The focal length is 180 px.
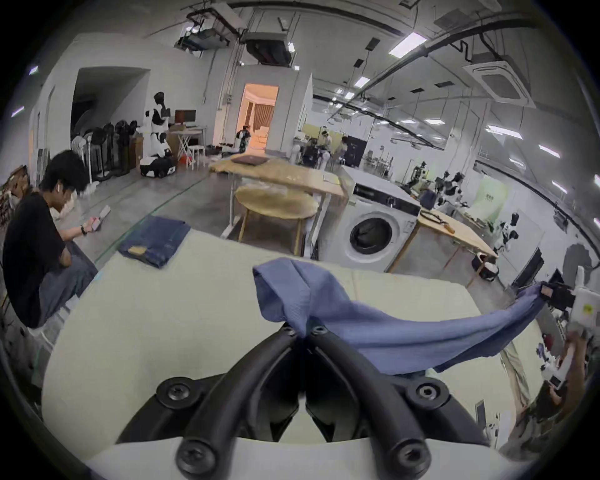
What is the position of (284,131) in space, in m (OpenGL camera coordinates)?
(-0.499, 3.498, -5.007)

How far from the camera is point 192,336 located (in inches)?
14.90

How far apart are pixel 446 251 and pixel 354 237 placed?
3028mm

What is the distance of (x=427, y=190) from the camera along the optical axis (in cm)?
160.6

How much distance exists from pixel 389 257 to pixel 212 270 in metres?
1.360

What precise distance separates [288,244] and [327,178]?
74.3cm

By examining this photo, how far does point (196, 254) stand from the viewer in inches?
24.15

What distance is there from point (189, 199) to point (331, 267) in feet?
7.078

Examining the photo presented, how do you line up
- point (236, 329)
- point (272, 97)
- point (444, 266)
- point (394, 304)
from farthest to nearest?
point (272, 97), point (444, 266), point (394, 304), point (236, 329)

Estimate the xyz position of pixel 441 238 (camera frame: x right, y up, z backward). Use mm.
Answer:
(3353, 48, -3393)

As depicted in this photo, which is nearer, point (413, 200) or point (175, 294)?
point (175, 294)

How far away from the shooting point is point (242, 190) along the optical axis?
5.157 feet

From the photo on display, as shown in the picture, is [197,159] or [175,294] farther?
[197,159]

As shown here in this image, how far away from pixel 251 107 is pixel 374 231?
5.960m

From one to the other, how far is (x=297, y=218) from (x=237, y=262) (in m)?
0.804

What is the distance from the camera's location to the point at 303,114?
17.051ft

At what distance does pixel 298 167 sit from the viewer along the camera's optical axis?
150.5cm

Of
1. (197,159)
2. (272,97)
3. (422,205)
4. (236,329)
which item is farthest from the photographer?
(272,97)

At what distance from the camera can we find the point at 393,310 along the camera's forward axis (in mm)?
641

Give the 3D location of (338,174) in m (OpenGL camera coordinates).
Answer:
(0.341, 0.591, -1.499)

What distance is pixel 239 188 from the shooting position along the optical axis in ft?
5.217

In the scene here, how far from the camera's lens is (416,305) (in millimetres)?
682
